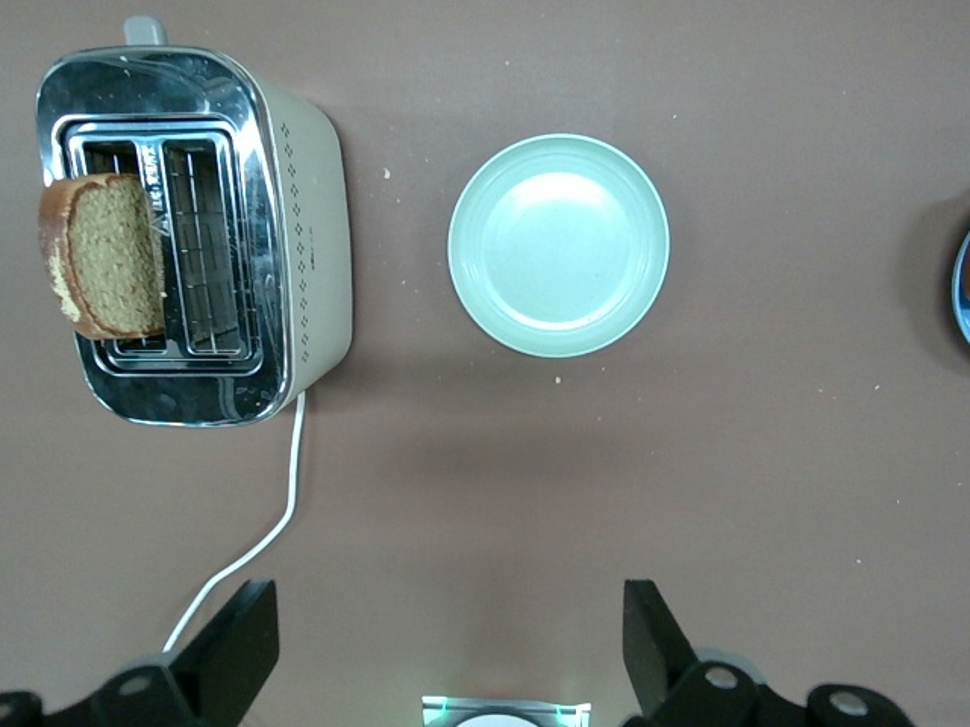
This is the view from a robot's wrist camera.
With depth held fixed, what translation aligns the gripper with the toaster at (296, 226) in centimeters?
12.5 cm to the left, then 14.0 cm up
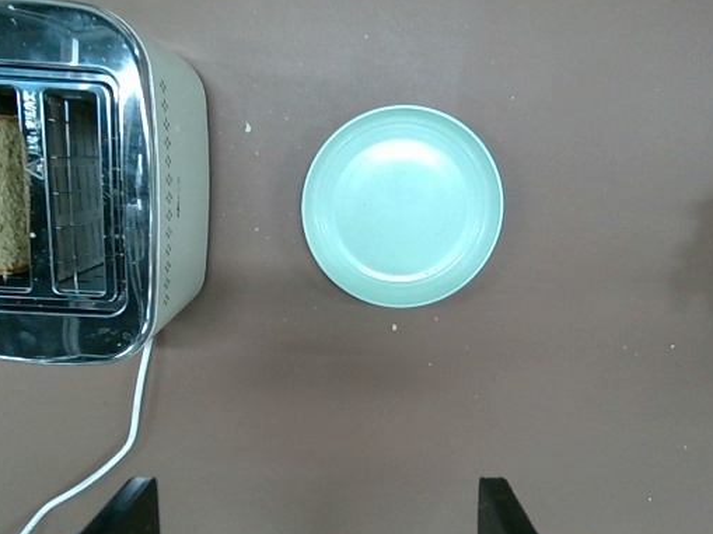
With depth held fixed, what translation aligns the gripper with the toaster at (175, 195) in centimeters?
12.8 cm to the left, then 10.7 cm up
